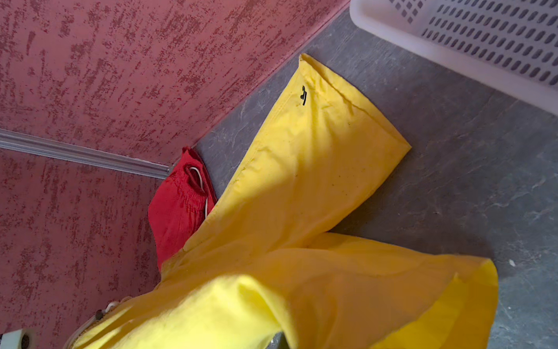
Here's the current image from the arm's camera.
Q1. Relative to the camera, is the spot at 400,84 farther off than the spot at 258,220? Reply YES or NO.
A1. NO

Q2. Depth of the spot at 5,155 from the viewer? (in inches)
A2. Looks like 29.1 in.

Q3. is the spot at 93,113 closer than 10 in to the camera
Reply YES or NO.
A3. NO

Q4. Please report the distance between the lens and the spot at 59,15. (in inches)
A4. Estimated at 18.4 in.

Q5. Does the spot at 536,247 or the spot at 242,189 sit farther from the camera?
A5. That would be the spot at 242,189.

